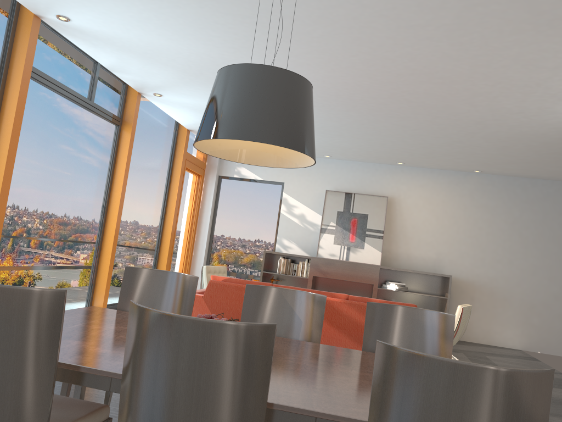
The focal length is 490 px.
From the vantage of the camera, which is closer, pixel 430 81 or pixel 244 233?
pixel 430 81

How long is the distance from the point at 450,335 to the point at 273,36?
3.14m

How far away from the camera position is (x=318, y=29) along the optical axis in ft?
14.0

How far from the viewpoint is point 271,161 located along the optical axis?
8.22 ft

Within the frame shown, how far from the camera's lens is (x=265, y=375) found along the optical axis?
1431mm

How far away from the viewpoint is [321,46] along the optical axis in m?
4.61

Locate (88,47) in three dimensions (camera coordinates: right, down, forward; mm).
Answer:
(-2151, -1779, 5443)

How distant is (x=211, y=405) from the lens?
1368 mm

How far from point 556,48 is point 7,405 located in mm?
4462

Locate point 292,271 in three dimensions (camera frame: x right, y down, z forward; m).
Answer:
(0.21, 1.21, 9.11)

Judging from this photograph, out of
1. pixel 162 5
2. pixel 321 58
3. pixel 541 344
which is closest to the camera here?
pixel 162 5

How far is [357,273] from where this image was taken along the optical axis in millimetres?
8763

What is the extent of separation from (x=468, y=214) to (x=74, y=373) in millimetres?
8672

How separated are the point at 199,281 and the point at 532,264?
632 centimetres

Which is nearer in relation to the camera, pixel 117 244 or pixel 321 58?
pixel 321 58

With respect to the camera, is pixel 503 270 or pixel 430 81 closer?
pixel 430 81

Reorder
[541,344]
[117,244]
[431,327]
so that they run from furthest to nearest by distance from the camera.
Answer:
[541,344]
[117,244]
[431,327]

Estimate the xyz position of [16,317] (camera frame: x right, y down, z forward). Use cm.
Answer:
(-82, 34, 150)

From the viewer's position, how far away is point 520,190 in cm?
909

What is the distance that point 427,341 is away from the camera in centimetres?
270

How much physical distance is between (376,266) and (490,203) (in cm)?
254

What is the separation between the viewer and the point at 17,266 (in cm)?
519

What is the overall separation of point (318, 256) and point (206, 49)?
5.12m
